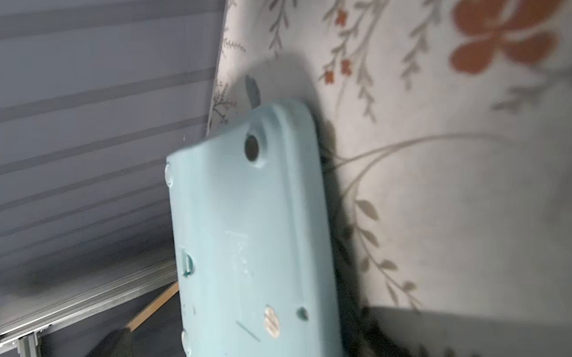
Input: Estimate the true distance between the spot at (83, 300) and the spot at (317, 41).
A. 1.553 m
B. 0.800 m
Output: B.
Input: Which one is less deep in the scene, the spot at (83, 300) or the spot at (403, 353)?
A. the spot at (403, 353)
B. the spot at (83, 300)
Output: A.
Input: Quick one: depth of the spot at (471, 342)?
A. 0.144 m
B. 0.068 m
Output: B.
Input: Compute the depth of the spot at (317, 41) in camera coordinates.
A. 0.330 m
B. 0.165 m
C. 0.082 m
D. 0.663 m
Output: C.
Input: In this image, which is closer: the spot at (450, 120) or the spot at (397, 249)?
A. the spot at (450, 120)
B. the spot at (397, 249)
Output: A.
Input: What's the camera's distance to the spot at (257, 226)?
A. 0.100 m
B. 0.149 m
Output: A.
